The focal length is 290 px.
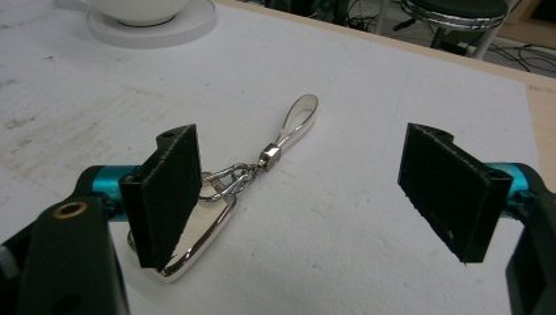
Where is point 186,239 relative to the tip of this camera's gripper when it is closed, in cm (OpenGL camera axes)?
(-6.1, -4.1, -5.2)

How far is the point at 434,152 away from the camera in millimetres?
90

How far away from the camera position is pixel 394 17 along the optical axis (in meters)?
2.090

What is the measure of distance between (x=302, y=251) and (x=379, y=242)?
0.051m

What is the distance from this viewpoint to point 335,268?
0.170 m

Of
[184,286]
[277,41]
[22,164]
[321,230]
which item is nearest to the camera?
[184,286]

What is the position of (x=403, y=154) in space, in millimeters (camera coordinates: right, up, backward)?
(48, 1, -109)

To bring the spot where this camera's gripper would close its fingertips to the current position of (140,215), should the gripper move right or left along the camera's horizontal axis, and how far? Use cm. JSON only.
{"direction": "left", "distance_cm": 4.4}

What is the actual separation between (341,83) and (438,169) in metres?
0.236

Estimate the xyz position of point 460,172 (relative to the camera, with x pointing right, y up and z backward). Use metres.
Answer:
(0.051, -0.004, -0.079)

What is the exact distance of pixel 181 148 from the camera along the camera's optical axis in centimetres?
9.5

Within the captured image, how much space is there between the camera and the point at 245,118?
0.854 ft

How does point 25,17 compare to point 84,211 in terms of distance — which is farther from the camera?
point 25,17

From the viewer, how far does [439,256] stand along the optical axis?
0.583 ft

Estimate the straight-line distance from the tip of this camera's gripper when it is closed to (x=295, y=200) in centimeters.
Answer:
9.2

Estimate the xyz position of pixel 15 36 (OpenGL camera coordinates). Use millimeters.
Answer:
(-323, 149, -349)

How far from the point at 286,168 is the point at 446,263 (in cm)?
12.2

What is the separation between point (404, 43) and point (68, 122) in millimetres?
396

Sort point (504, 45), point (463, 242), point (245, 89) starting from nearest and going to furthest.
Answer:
1. point (463, 242)
2. point (245, 89)
3. point (504, 45)

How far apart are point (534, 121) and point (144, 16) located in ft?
1.421

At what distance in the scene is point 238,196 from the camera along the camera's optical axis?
202 mm

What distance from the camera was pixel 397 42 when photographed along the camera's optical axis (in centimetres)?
38.4

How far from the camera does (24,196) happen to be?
0.636ft

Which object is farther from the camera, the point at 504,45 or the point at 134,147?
the point at 504,45

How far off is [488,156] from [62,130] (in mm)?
362

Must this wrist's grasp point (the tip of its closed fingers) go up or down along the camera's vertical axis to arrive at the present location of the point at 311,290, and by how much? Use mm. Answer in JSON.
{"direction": "down", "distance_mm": 69}

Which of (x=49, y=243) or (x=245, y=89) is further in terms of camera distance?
(x=245, y=89)
